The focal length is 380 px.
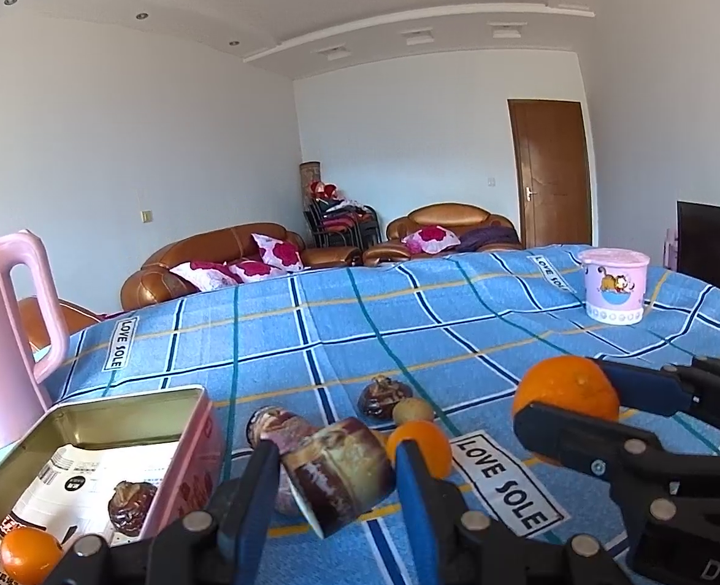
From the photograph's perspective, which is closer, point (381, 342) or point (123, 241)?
point (381, 342)

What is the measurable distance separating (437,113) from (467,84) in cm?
52.9

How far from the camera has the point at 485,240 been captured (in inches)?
136.18

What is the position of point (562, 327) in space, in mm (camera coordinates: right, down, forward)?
(234, 32, 388)

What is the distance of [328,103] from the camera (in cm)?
434.9

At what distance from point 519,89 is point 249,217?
3363 millimetres

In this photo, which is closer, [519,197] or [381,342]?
[381,342]

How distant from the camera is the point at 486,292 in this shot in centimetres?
48.5

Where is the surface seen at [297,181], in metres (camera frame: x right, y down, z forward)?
(-0.754, -1.392, 4.485)

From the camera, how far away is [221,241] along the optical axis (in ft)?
9.585

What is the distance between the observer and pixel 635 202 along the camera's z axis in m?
2.885

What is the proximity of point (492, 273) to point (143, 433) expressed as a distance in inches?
18.41

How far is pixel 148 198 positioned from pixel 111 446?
280.3 centimetres

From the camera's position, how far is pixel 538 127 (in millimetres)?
3693

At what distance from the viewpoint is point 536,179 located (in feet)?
12.663

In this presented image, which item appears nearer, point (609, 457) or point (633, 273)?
point (609, 457)

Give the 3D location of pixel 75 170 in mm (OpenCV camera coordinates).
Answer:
(-1841, -912, 1881)

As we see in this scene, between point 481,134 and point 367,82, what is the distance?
149.8cm

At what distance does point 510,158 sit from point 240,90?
3.027 meters

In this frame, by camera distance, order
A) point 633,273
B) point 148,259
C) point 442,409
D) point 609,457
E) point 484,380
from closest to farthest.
point 609,457, point 442,409, point 484,380, point 633,273, point 148,259

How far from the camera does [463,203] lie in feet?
13.553

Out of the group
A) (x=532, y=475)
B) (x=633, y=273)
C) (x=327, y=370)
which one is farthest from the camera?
(x=633, y=273)

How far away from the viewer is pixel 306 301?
1.509 ft
